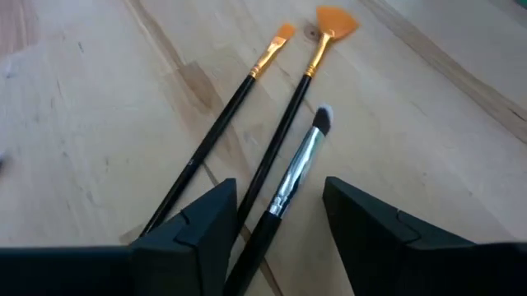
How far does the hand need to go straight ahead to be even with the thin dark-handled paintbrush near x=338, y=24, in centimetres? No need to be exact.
6 cm.
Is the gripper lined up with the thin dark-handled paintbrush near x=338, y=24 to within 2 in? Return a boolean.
False
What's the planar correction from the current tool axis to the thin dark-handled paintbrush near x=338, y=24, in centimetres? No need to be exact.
3 cm right / 7 cm up.
